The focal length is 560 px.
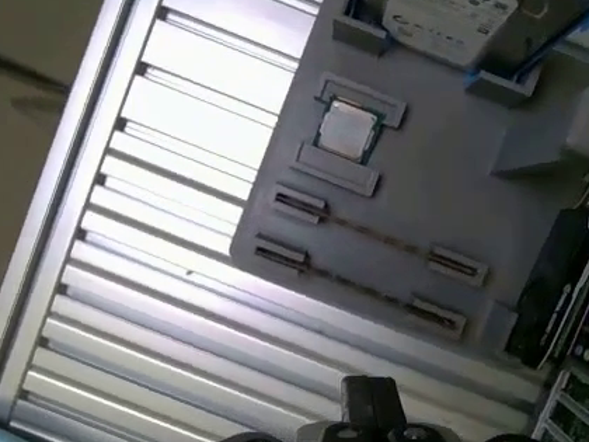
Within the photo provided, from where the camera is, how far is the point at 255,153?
37.7 cm

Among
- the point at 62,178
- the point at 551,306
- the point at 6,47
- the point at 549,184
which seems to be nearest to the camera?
the point at 551,306

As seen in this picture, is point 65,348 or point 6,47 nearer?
point 65,348

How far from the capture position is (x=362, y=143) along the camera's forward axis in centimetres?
35.8

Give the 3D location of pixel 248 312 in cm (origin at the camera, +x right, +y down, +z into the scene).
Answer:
(-3.1, 6.2, 38.0)

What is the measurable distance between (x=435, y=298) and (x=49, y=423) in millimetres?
282

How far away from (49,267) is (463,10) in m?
0.307

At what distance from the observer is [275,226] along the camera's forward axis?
367mm

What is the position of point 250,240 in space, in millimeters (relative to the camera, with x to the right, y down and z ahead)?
(-29, 13, 368)

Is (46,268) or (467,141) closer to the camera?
(467,141)

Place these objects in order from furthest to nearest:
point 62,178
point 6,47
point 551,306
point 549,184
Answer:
1. point 6,47
2. point 62,178
3. point 549,184
4. point 551,306

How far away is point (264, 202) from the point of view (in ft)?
1.205

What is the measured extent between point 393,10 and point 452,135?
9.3 cm

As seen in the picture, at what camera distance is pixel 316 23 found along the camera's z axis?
0.367 m

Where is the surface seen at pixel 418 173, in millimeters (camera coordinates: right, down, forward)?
(82, -31, 363)

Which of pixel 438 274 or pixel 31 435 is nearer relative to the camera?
pixel 438 274

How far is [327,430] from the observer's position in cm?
12.0

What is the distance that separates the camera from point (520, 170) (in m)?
0.315

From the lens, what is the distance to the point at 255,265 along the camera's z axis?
371 mm

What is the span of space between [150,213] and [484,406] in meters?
0.264

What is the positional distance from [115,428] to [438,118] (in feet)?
1.005

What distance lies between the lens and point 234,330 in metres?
0.381

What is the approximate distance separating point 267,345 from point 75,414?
144mm
